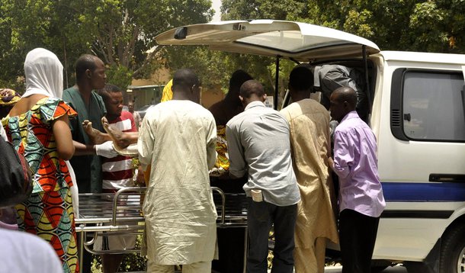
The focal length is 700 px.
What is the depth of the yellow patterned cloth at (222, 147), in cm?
568.0
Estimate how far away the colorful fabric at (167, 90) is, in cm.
579.3
